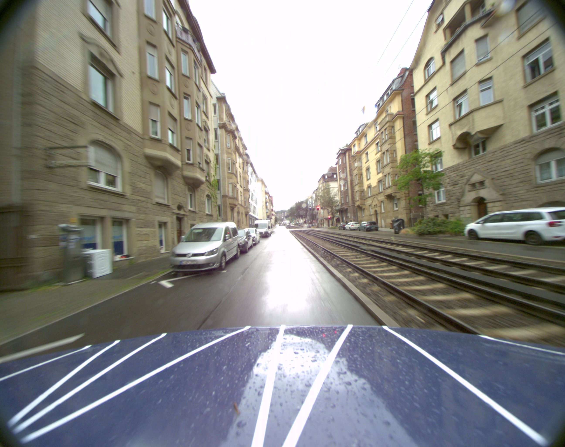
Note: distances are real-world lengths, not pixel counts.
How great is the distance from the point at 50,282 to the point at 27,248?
3.53 ft

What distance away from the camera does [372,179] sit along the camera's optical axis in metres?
35.1

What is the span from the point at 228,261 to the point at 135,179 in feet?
20.4

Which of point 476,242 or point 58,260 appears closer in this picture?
point 58,260

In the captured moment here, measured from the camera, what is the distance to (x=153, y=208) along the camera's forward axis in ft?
34.7

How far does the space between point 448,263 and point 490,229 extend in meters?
7.39

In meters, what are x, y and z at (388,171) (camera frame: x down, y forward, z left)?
(-7.67, 28.24, -14.86)

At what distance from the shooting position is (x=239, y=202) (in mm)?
31865

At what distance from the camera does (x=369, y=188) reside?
36.9 meters

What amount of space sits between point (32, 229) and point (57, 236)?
49 centimetres

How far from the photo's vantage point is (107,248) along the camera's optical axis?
7.68 m

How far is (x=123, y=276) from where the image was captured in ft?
22.9

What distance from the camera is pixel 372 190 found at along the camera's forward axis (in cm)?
3525

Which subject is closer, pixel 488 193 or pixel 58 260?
pixel 58 260

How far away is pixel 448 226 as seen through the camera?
1527cm

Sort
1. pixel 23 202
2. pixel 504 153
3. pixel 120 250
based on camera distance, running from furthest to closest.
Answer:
pixel 504 153
pixel 120 250
pixel 23 202

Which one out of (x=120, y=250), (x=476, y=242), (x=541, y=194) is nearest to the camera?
(x=120, y=250)

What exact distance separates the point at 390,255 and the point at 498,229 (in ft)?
23.4

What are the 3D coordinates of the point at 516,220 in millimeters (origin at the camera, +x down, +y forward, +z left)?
(-245, 9712, -11392)

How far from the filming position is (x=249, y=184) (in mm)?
43091

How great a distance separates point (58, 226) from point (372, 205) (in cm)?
3714

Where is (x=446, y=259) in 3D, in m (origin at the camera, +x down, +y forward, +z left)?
(1.33, 7.85, -6.43)

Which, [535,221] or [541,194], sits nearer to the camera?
[535,221]
